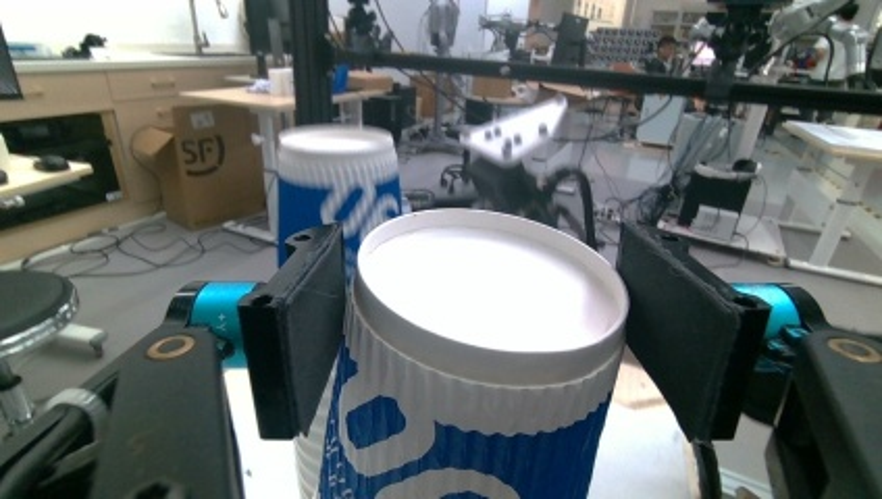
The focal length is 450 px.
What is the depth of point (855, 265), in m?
2.511
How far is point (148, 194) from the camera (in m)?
2.505
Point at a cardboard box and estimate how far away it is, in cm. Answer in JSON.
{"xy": [200, 152], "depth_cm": 233.6}
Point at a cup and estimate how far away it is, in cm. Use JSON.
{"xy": [516, 389], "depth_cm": 7.2}
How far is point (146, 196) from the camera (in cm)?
250.1
